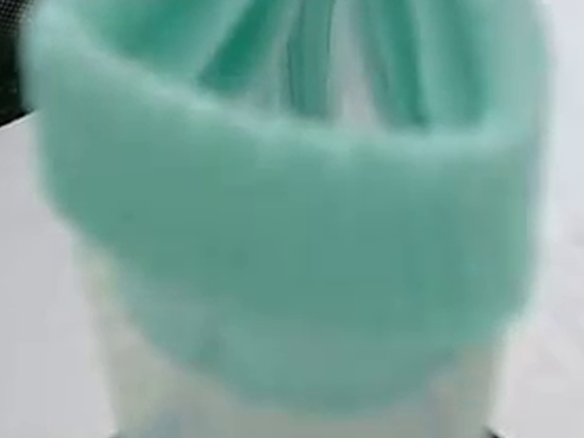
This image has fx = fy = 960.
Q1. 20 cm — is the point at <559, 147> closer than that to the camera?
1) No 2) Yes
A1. 1) No

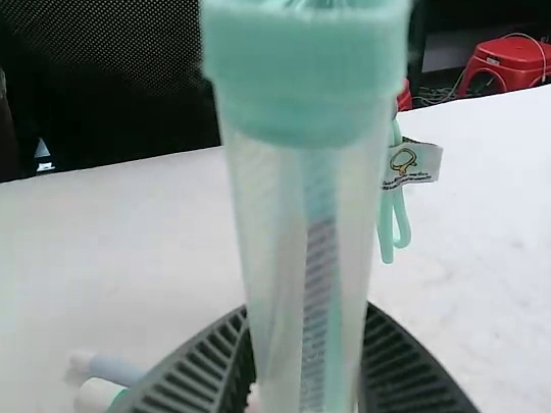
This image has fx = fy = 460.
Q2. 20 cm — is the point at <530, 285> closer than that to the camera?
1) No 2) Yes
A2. 1) No

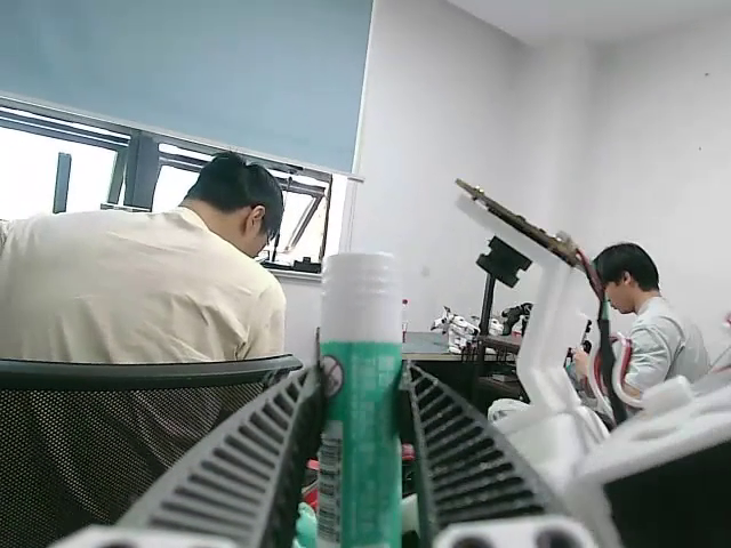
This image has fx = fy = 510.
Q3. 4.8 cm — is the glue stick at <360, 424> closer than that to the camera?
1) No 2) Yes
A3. 1) No

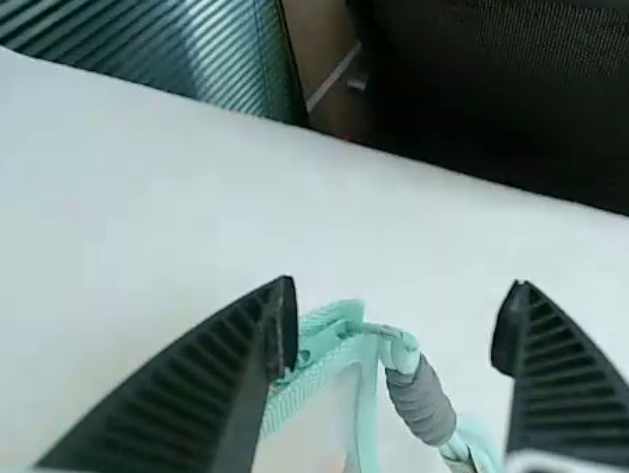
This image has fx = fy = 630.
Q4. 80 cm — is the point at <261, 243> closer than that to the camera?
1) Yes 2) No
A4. 1) Yes

